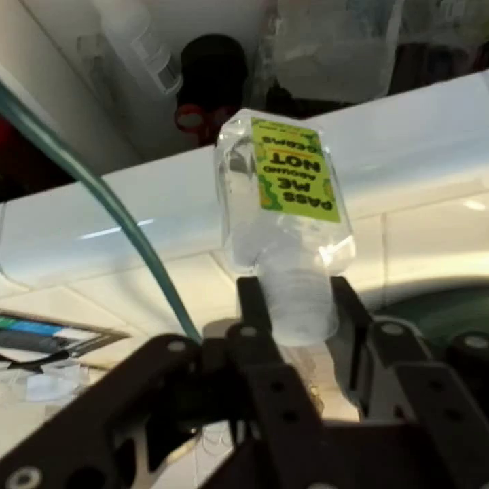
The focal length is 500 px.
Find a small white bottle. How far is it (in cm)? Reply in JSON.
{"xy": [140, 48], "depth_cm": 36.6}
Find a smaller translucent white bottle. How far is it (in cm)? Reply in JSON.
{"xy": [288, 233], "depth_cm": 17.3}
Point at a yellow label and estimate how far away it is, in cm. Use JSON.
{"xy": [294, 177], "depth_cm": 18.6}
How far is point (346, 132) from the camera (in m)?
0.30
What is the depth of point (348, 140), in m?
0.29
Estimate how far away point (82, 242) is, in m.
0.32
